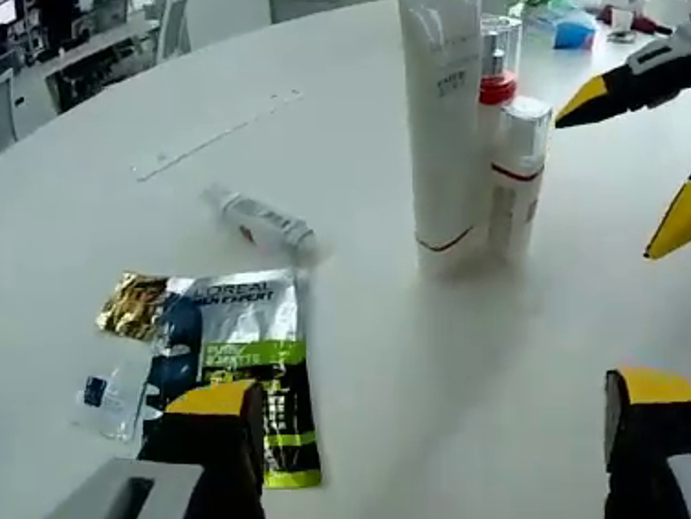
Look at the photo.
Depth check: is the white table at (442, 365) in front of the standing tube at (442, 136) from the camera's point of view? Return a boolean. false
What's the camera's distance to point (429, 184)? Looks like 21.2 cm.
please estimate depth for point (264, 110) Somewhere near 52.2 cm.
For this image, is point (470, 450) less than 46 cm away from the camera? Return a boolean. true
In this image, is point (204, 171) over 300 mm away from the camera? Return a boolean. true
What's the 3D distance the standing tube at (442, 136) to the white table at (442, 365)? About 13.3 cm, straight-line.
